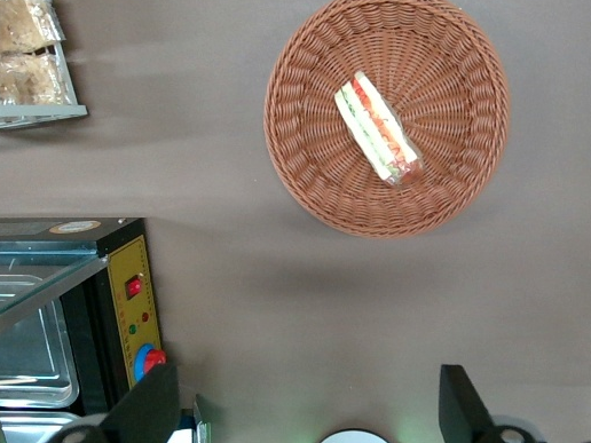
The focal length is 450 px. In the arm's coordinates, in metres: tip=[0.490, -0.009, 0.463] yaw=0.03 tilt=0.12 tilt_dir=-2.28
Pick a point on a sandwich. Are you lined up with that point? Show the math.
Sandwich: at (377, 128)
Going straight down, the gripper lands at: (360, 183)
Gap right in the image ≈ 0.022 m
Gap up in the image ≈ 0.075 m
Image right, in the arm's axes = (cos(yaw), sin(yaw)) = (cos(0.03), sin(0.03)) = (1.000, 0.030)
Image up, in the arm's axes = (-sin(yaw), cos(yaw)) = (-0.030, 1.000)
Move = gap right * image right + gap up * image up = 0.022 * (1.000, 0.030) + 0.075 * (-0.030, 1.000) = (0.020, 0.076) m
New position = tip + move = (0.490, -0.009) + (0.020, 0.076) = (0.510, 0.067) m
Length of the move = sqrt(0.020^2 + 0.076^2) = 0.079 m
Lined up (within 0.02 m)? 0.079 >= 0.02, so no
